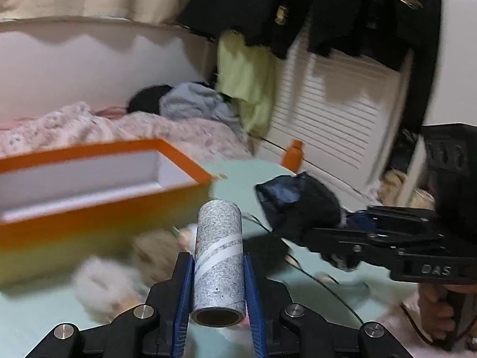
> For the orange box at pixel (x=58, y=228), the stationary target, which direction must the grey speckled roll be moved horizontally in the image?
left
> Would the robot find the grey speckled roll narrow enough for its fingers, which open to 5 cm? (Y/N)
Y
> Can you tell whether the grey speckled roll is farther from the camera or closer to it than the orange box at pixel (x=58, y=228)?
closer
